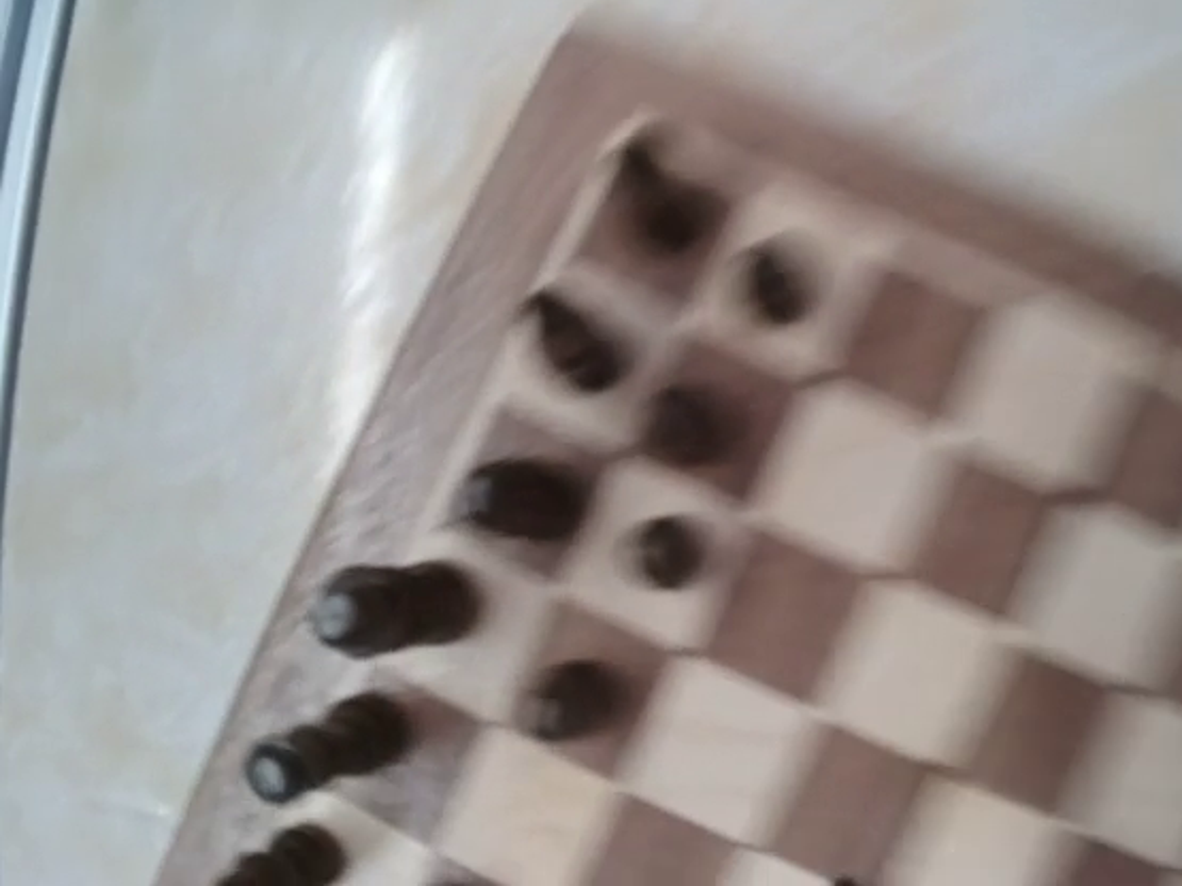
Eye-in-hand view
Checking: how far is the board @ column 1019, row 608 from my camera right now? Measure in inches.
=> About 8.3 in from the camera.
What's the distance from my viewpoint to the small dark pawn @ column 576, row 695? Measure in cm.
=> Approximately 20.9 cm.
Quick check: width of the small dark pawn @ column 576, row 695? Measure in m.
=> Roughly 0.019 m.
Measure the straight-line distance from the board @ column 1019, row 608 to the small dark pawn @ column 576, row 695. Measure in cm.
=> I get 9.0 cm.
